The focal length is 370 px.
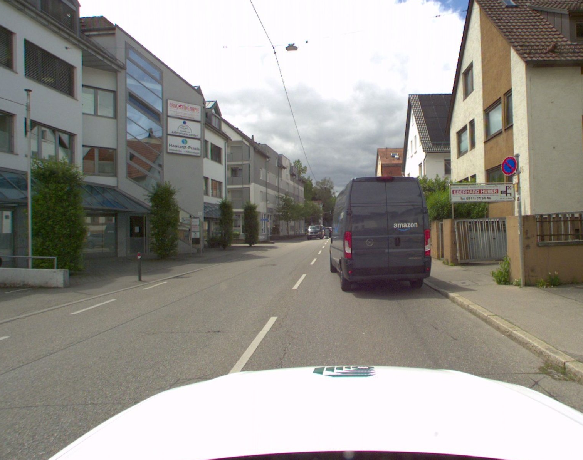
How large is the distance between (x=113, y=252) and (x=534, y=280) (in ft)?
68.4

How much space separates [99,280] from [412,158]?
2863 cm

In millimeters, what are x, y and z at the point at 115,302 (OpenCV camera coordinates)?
(-3826, 1599, 8940)

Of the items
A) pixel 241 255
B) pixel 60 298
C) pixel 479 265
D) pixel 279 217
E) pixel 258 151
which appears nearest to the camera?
pixel 60 298

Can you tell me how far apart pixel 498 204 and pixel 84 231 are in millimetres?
16230

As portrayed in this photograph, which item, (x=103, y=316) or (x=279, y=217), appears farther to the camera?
(x=279, y=217)

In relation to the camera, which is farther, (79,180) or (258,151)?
(258,151)

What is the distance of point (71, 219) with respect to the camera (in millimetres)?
13825

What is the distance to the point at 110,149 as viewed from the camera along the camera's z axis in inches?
876

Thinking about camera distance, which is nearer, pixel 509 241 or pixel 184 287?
pixel 509 241

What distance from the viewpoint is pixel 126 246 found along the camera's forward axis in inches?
869

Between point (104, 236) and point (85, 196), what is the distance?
28.6 feet

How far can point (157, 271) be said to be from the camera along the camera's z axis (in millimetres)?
14842

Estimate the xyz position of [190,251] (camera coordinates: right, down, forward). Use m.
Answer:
(-5.52, 1.21, 22.04)

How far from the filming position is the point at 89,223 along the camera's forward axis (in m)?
14.2

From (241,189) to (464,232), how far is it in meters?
37.5

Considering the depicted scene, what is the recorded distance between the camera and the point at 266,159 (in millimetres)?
51232

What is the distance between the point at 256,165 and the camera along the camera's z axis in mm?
47151

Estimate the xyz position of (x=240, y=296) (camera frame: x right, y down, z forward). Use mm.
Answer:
(-1133, 1526, 8986)

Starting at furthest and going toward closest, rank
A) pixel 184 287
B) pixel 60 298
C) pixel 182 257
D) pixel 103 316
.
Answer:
1. pixel 182 257
2. pixel 184 287
3. pixel 60 298
4. pixel 103 316

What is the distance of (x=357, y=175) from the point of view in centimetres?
831

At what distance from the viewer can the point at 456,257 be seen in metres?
12.9

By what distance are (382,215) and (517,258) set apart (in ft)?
10.6
